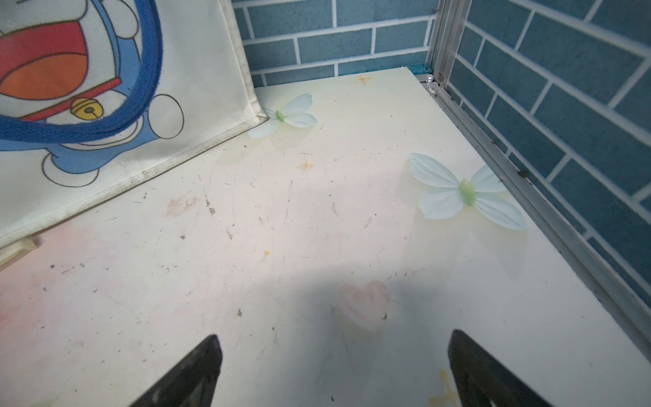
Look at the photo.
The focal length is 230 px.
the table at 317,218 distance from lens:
8 inches
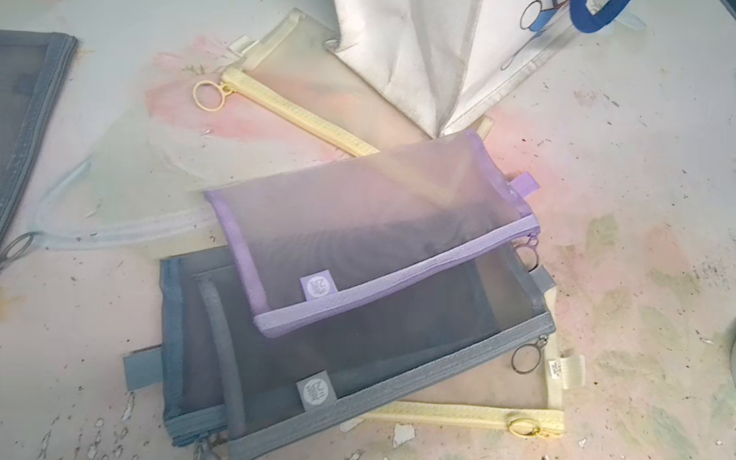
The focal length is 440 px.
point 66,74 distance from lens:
17 inches
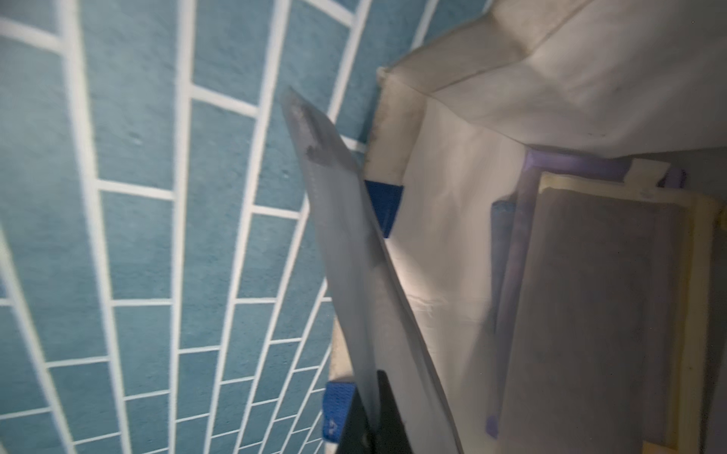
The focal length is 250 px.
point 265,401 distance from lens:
13 inches
